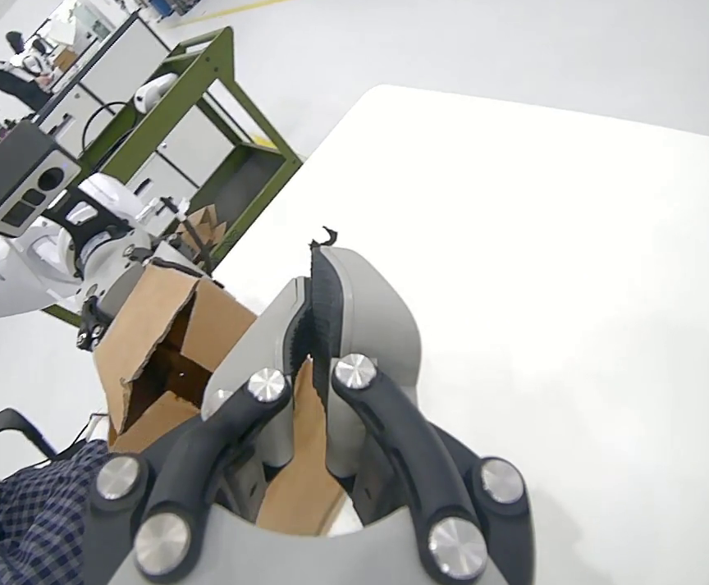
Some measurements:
estimated 3D distance, the tabletop at (594, 268) to point (370, 59) = 1965 mm
estimated 3D distance, point (633, 321) to point (497, 123) = 283 mm
estimated 3D distance, point (18, 488) to point (456, 349) = 799 mm
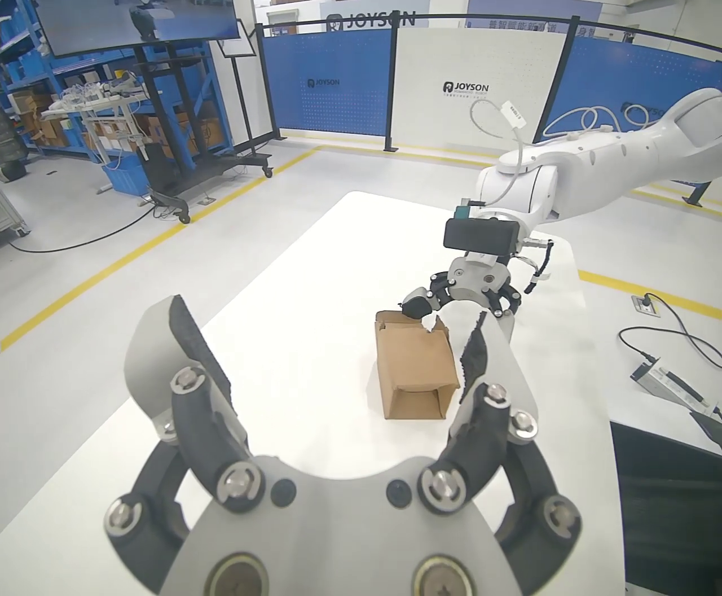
estimated 3D distance, the carton at (414, 362) to point (562, 543) = 254 mm
estimated 3D distance, point (126, 66) to point (122, 108) = 756 mm
estimated 3D distance, point (356, 442) to point (453, 226) = 270 mm
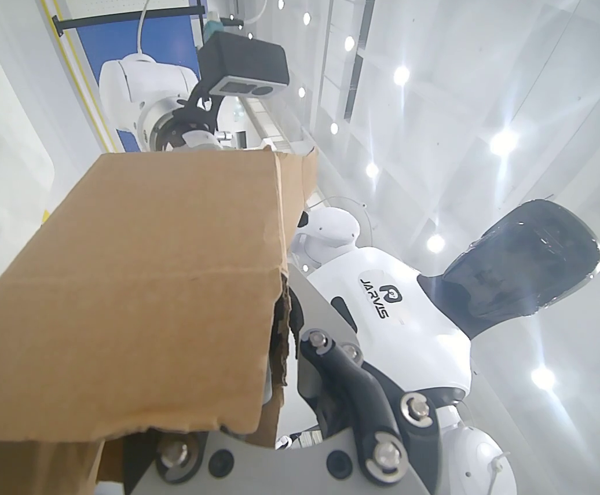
estimated 3D distance, point (427, 100) to point (387, 414) = 4619 mm
estimated 3D distance, point (462, 475) to point (395, 10) = 5199 mm
estimated 3D distance, point (438, 37) to point (487, 178) = 1852 mm
